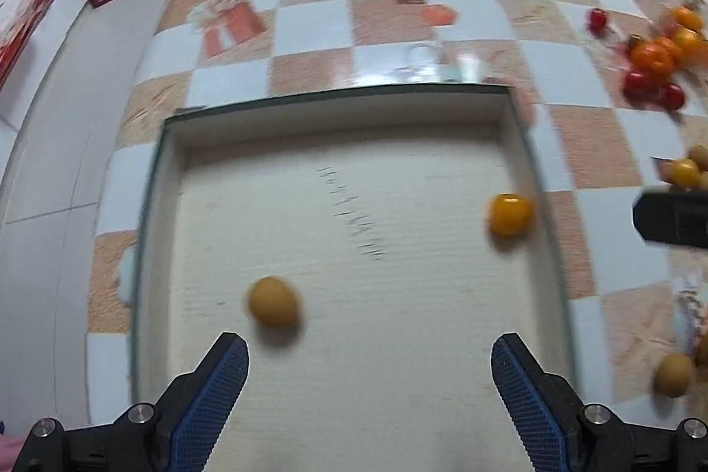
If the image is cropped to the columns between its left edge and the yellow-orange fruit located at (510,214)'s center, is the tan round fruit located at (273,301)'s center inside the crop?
yes
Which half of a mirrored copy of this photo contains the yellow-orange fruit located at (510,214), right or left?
left
